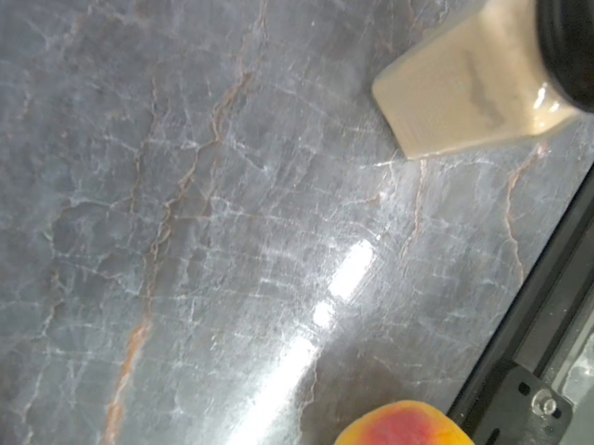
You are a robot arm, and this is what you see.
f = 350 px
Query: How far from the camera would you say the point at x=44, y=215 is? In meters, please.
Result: I'd say 0.150 meters.
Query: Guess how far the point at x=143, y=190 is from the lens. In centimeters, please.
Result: Roughly 15.6 centimeters.
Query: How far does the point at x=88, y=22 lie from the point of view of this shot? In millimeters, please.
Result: Maybe 148 millimeters.
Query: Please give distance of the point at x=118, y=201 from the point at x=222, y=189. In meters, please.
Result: Roughly 0.040 meters in a straight line.
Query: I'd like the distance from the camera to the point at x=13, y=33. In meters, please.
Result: It's roughly 0.144 meters from the lens.
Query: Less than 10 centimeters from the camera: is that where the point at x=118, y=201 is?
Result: no
